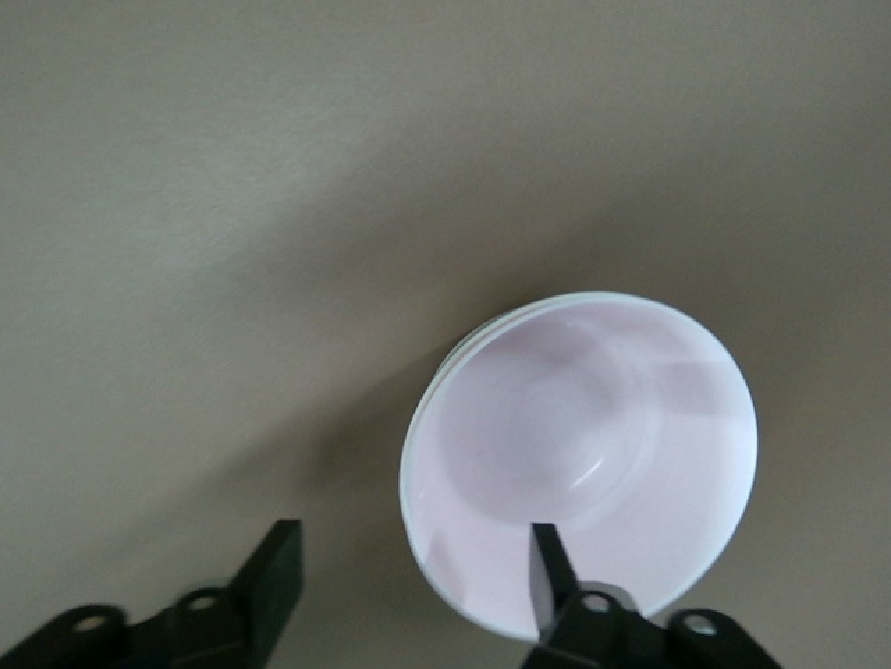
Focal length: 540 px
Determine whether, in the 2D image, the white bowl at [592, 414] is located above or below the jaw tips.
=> above
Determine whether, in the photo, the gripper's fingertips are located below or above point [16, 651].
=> above
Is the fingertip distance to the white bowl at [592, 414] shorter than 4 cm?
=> no
